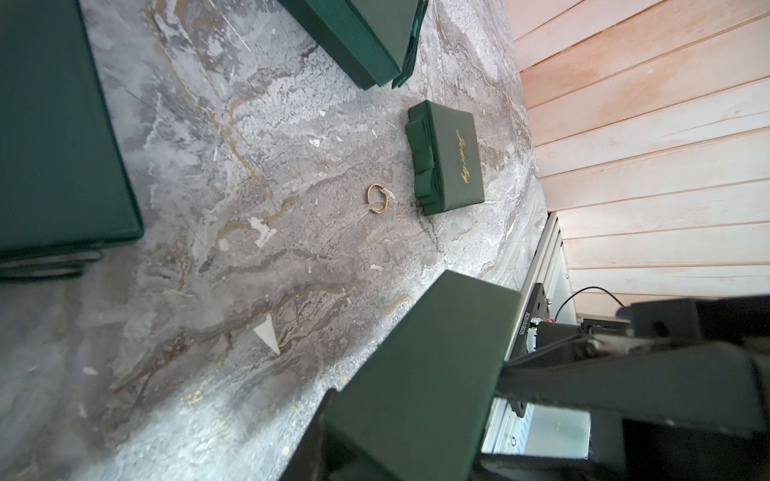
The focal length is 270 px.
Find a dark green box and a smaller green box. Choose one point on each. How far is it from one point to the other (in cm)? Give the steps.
Dark green box: at (367, 32), depth ≈ 14.8 cm
Smaller green box: at (439, 127), depth ≈ 22.0 cm
Difference in the image plane ≈ 5.9 cm
Depth difference = 22.0 - 14.8 = 7.2 cm
Distance = √(difference in the image plane² + depth difference²) = √(5.9² + 7.2²) = 9.3 cm
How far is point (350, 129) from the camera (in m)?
0.180
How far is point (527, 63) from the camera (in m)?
0.492
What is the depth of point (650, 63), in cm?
41.3
